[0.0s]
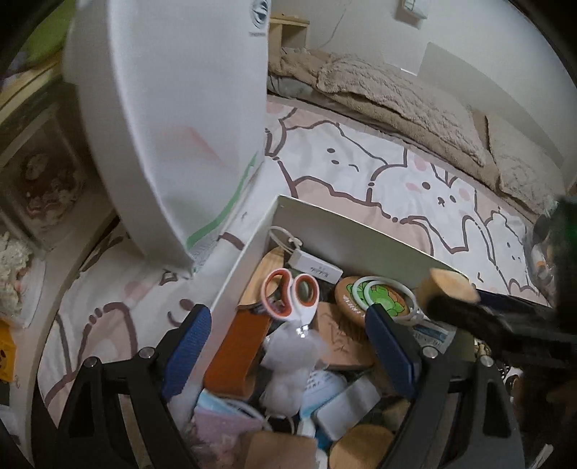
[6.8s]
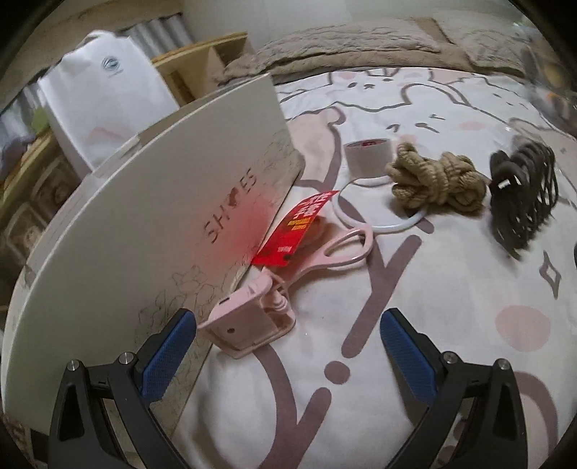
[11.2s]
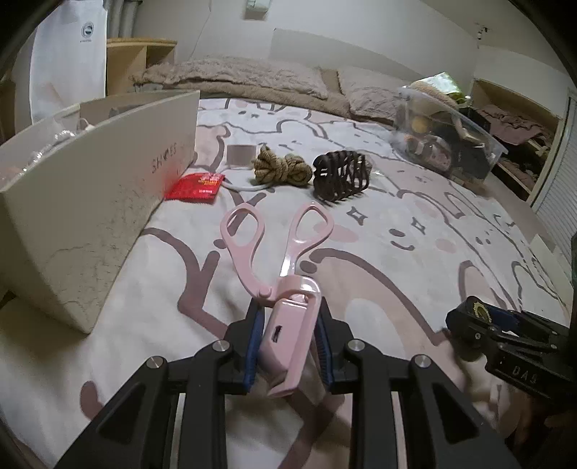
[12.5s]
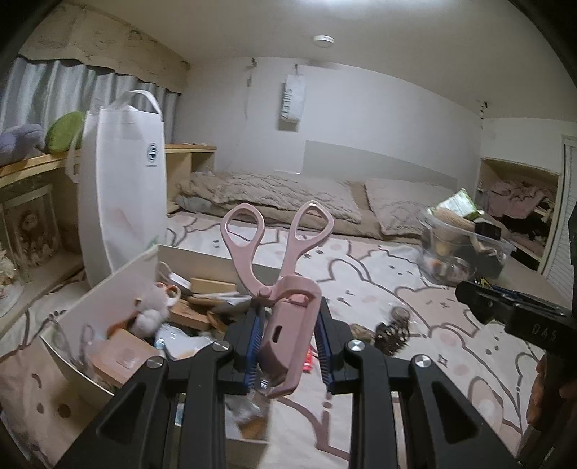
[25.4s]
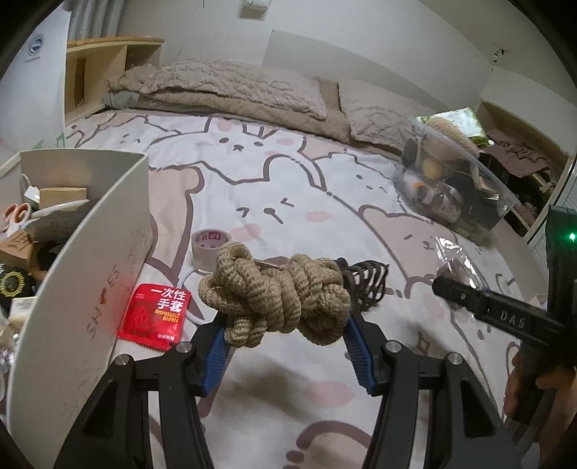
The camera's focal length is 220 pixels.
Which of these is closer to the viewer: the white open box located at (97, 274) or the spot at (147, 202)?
the white open box located at (97, 274)

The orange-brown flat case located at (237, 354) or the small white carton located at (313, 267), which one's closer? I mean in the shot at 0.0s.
the orange-brown flat case

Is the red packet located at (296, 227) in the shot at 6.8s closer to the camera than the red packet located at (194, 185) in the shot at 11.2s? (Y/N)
Y

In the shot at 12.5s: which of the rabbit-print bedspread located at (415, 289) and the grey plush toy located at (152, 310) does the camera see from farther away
the rabbit-print bedspread

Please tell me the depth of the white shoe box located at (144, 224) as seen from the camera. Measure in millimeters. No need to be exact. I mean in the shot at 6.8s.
about 86 mm

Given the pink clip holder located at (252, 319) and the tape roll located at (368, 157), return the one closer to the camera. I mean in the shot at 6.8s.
the pink clip holder

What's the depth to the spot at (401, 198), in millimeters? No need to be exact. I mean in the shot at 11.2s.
about 323 mm

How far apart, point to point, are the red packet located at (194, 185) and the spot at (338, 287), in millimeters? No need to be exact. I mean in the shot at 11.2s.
about 199 mm

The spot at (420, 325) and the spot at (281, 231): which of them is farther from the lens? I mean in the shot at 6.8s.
the spot at (281, 231)

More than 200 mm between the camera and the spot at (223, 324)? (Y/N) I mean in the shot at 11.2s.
N

